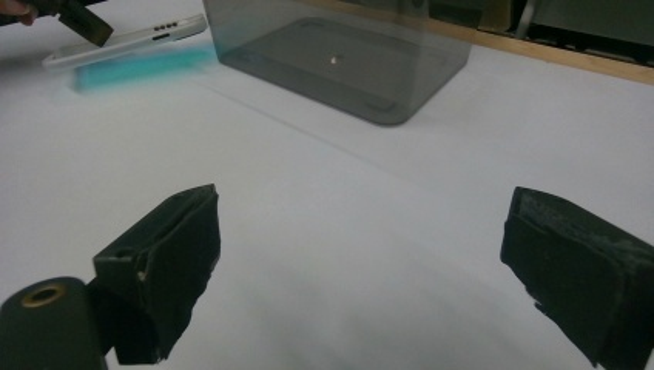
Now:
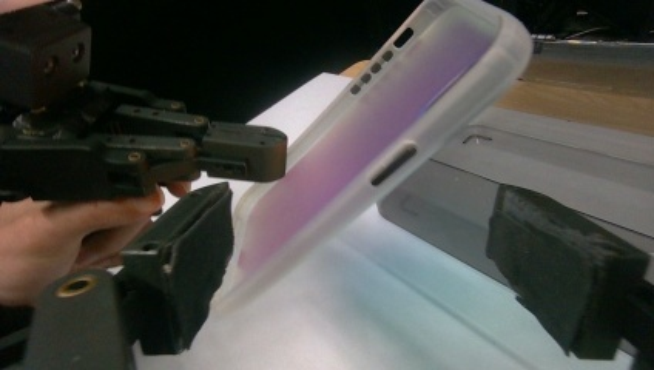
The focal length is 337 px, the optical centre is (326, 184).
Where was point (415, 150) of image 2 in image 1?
moved
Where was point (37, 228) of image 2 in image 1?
out of view
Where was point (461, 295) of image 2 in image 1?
[269, 102]
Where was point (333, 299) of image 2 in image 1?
[160, 107]
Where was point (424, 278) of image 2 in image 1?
[243, 94]
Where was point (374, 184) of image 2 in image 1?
moved
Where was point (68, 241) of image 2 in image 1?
out of view
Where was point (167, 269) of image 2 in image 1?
on the gripper
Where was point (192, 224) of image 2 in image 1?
on the gripper
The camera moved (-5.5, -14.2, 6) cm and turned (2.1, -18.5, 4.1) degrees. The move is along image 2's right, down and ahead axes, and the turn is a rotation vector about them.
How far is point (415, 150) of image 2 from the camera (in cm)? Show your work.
In image 1: it moved, so can't triangulate
Depth by eye ≈ 8.5 cm
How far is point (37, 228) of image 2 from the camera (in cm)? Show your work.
In image 1: out of view, so can't triangulate
Depth by eye ≈ 15.2 cm
